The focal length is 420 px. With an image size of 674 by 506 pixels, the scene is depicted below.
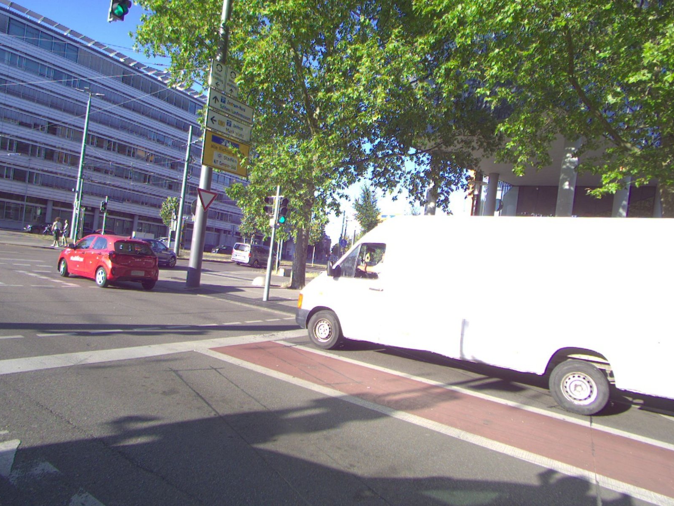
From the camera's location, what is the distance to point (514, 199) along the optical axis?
4014 centimetres

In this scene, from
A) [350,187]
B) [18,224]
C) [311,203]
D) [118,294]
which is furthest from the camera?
[18,224]

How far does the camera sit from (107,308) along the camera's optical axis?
871cm

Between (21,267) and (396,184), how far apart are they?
14.5m

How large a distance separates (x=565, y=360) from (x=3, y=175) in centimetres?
6269

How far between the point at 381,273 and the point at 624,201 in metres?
27.2

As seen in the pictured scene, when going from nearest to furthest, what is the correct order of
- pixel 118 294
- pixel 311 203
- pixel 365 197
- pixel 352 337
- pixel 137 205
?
1. pixel 352 337
2. pixel 118 294
3. pixel 311 203
4. pixel 365 197
5. pixel 137 205

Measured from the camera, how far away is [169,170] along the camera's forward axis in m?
67.5

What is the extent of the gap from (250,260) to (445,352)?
27979mm

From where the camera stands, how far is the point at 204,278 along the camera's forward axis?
61.8 feet

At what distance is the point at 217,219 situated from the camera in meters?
77.7

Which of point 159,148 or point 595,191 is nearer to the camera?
point 595,191

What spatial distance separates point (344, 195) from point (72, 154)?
54257mm

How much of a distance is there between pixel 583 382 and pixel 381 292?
3101 millimetres

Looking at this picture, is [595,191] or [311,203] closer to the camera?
[595,191]

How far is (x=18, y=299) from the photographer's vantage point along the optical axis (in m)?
8.26

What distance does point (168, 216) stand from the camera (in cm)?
4837

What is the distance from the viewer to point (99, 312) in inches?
319

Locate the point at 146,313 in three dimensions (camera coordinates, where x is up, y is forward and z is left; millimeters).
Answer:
(-1248, 8829, 4105)

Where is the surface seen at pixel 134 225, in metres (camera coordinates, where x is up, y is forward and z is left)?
(4.07, 63.93, 31.39)

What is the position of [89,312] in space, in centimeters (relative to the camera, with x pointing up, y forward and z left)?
(-112, 807, 488)

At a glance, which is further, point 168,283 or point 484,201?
point 484,201

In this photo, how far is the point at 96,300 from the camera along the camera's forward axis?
9.59 m
